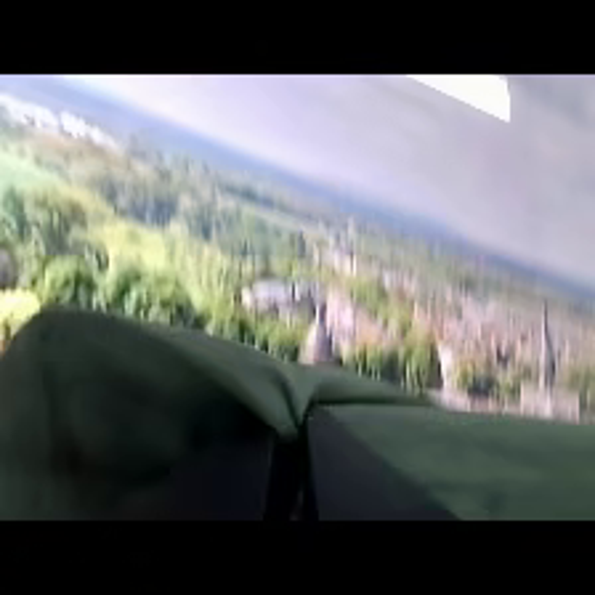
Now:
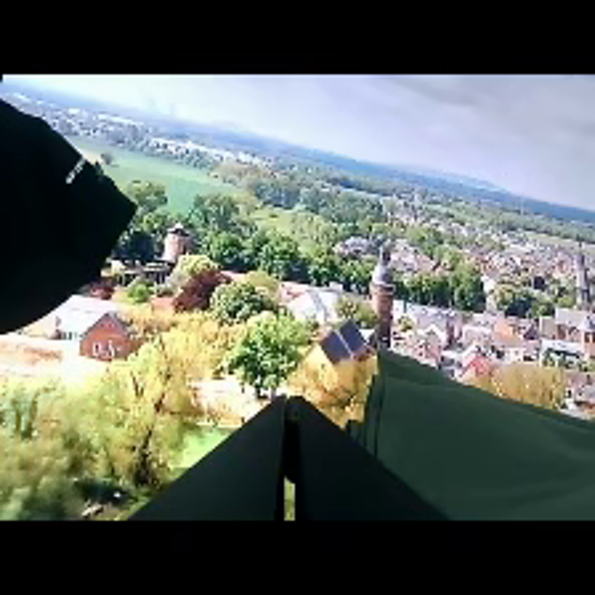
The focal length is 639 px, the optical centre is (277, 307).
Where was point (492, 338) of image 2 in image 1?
hidden
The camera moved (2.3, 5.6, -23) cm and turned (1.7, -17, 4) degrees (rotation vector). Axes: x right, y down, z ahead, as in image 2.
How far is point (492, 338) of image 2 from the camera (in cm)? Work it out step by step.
In image 1: hidden, so can't triangulate
Depth ≈ 54.5 cm
